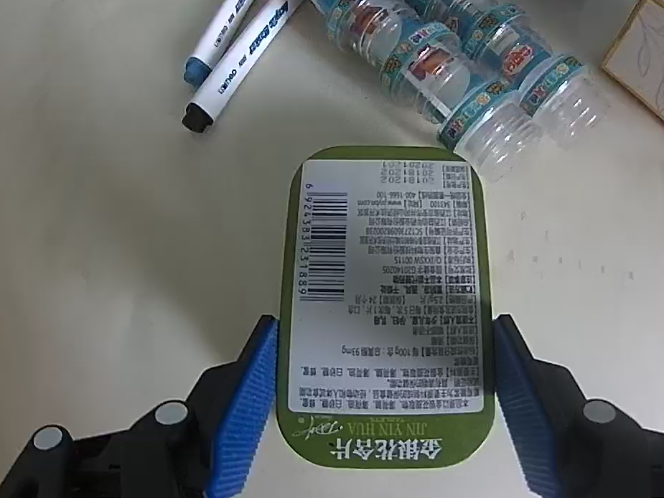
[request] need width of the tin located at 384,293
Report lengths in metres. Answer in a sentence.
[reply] The true width of the tin located at 384,293 is 0.054 metres.
